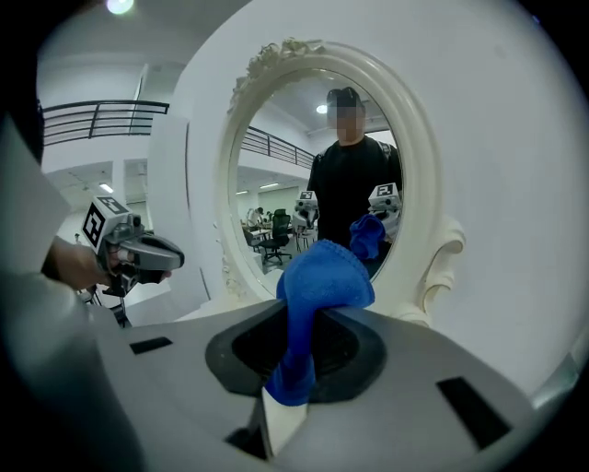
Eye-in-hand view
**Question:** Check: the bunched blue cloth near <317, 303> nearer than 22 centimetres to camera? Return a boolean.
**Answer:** True

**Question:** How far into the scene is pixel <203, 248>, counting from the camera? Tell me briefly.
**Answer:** 76.4 centimetres, roughly.

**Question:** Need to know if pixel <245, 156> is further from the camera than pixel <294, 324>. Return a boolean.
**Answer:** True

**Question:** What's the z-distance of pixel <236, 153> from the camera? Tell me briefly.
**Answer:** Roughly 39.0 centimetres from the viewpoint.

